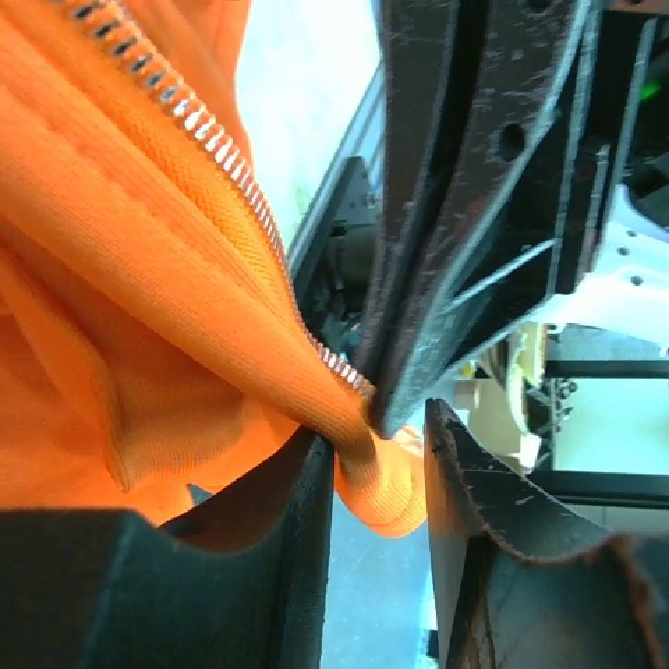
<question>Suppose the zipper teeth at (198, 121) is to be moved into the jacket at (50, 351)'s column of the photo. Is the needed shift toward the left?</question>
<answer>yes</answer>
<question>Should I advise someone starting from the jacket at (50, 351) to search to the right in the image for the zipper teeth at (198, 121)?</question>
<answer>yes</answer>
